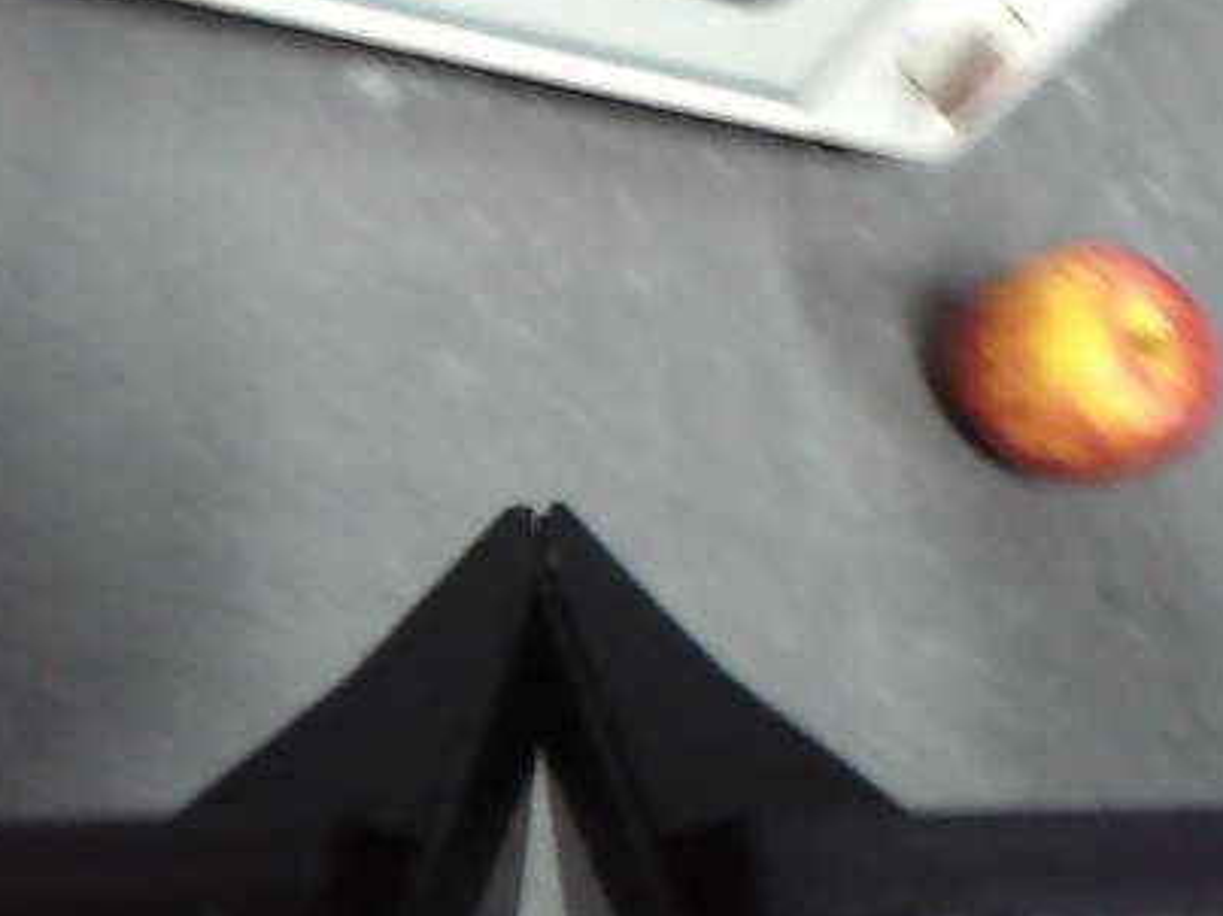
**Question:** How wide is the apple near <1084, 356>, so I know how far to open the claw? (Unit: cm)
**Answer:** 8.4 centimetres, roughly.

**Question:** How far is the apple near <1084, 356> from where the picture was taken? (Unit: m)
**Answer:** About 0.421 metres from the camera.

